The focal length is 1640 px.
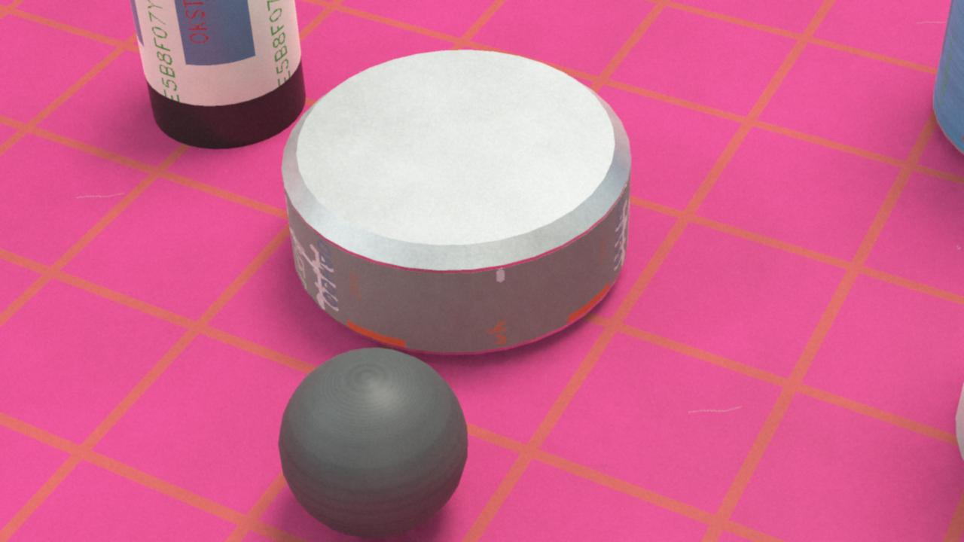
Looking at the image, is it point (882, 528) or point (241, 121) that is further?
point (241, 121)

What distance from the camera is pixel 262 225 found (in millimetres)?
429

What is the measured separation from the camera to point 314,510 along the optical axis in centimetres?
33.5

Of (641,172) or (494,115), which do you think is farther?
(641,172)

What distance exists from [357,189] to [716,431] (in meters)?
0.100

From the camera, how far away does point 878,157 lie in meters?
0.443

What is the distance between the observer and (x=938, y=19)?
491 mm

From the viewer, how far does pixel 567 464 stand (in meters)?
0.365

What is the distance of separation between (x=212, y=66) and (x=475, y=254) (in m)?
0.110

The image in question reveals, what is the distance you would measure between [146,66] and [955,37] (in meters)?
0.216

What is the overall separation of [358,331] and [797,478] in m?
0.108

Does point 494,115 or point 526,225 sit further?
point 494,115

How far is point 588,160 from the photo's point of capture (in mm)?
389

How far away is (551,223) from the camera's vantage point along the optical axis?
373 mm

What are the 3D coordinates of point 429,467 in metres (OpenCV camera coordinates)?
(-0.011, 0.040, 0.329)

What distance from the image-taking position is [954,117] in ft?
1.428

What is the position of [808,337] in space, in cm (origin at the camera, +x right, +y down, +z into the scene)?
(7.8, 1.6, 39.2)

